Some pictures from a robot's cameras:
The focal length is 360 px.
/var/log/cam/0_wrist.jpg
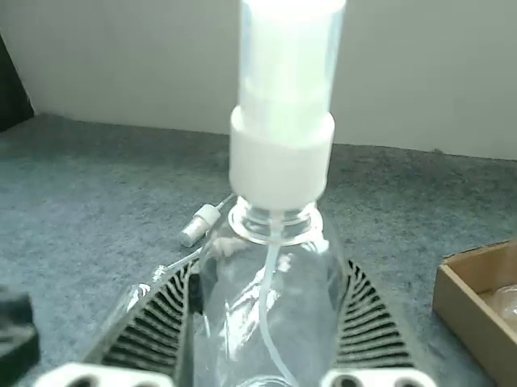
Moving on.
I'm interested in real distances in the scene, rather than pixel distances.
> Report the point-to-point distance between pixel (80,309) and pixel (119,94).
40.2 cm
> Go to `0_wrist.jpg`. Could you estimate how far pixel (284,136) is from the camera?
7.0 cm
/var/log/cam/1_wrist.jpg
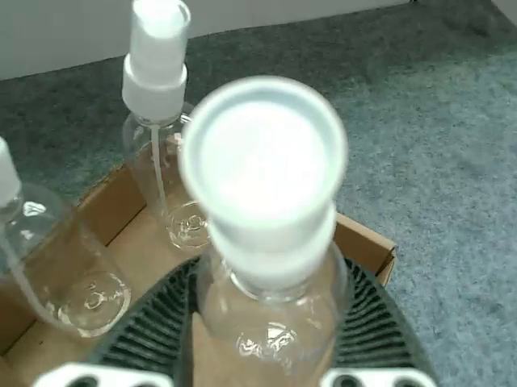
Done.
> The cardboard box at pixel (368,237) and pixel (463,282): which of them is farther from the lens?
pixel (463,282)
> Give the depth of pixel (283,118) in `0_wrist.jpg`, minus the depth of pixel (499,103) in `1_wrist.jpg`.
-23.8 cm
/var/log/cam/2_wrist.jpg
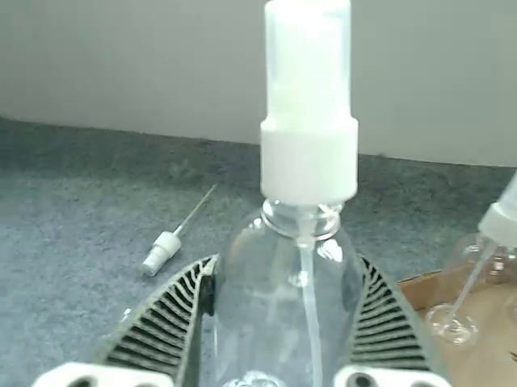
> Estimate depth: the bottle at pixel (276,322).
8.9 cm
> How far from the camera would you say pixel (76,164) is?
49.8 cm
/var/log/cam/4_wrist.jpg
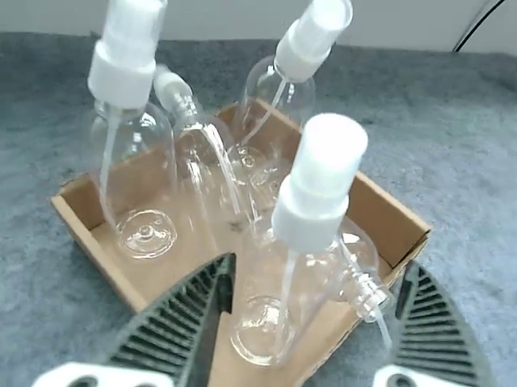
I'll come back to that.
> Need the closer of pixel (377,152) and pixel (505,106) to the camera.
pixel (377,152)
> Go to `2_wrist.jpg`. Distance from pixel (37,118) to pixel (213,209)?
39.1 cm
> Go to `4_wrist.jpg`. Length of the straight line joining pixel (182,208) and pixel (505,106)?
36.7 cm
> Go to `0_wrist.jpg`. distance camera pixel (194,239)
32.6 cm
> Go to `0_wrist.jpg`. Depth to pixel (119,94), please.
58.3 cm
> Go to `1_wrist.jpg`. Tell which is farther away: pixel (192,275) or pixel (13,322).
pixel (13,322)
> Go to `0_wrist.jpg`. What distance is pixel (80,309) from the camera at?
28.1 cm
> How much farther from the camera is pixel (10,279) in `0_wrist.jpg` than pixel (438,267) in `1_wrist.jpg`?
9.6 cm
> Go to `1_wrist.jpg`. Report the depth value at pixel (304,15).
36.5 cm
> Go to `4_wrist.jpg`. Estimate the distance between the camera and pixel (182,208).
24.5 cm
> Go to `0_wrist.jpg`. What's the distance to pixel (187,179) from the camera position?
43.7 cm
